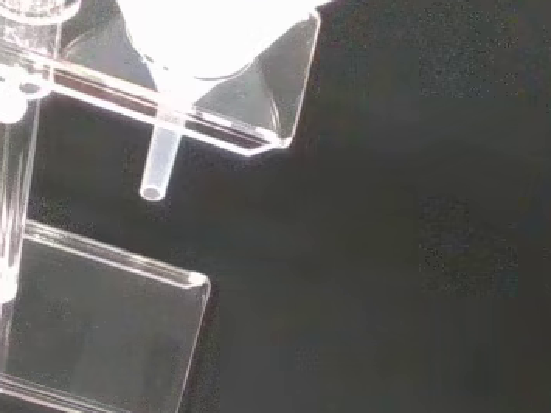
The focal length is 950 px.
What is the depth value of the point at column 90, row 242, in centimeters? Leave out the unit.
49.7

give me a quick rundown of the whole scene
A white funnel with a narrow spout sits at the top, by a clear plastic piece with rounded corners. Another clear rectangular piece is at the lower left, with a clear tube-like part along the left edge. The right side is just empty dark surface.

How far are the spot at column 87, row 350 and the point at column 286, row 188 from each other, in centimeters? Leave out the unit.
16.9

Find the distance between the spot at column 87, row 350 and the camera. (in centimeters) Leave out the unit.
45.4

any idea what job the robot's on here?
Looks like some lab-style handling or pouring setup, though no action is clearly under way.

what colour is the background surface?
Very dark grey, nearly black

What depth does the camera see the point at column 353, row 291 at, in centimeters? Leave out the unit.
52.9

